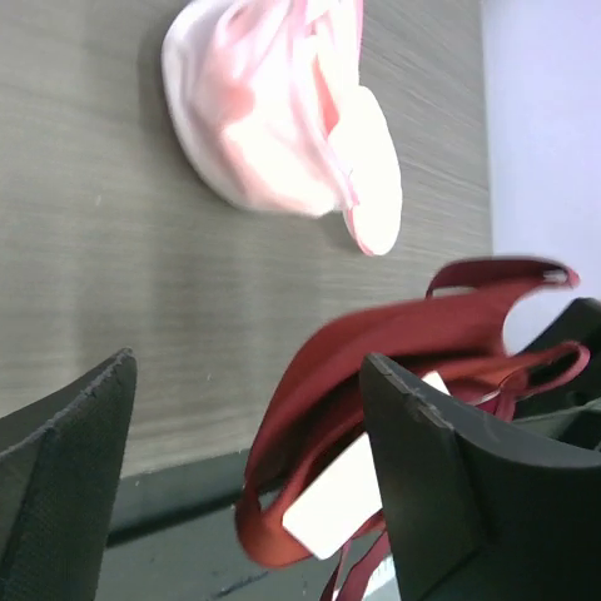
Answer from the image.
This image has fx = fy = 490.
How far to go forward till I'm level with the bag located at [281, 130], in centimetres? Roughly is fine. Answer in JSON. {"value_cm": 18}
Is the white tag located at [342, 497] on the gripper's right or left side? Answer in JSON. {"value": "right"}
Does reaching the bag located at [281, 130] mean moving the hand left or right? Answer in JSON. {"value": "right"}
